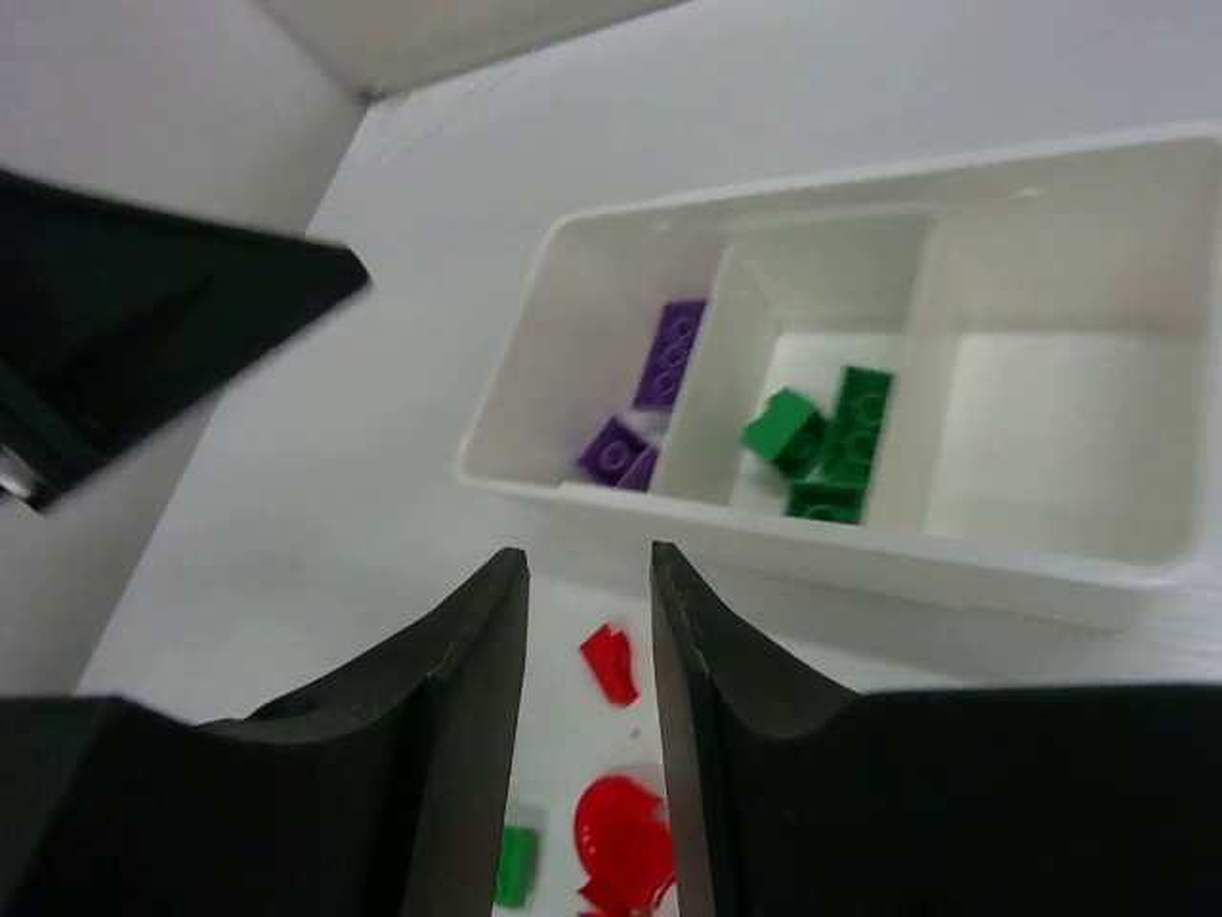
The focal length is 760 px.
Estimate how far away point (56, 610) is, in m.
0.669
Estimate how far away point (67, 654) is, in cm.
67.8
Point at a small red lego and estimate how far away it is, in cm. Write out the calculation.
Position in the image: (608, 663)
Endpoints: (597, 631), (632, 701)
Span in the image = √((632 − 597)² + (701 − 631)²) = 78 px
Real span ≈ 3.5 cm
Depth = focal length × real span ÷ span in the image = 760 × 3.5 ÷ 78 = 34.1 cm
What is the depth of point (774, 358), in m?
0.370
